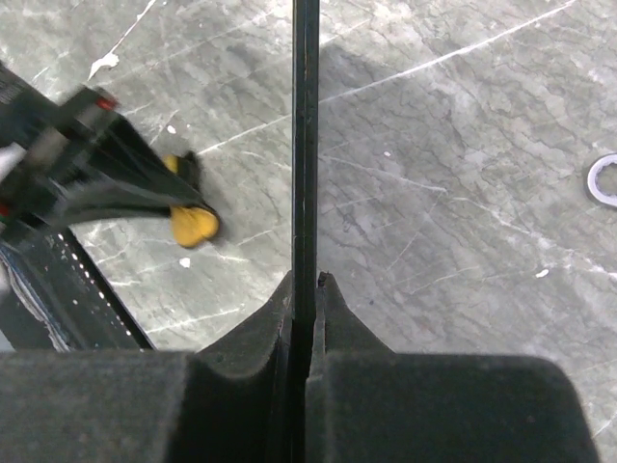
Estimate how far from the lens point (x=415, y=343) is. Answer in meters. 0.296 meters
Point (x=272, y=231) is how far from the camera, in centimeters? 31.9 centimeters
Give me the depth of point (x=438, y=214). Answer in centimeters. 28.2 centimeters
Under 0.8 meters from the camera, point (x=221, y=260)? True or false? true
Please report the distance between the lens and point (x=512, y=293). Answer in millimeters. 273 millimeters
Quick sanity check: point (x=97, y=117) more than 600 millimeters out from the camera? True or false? false
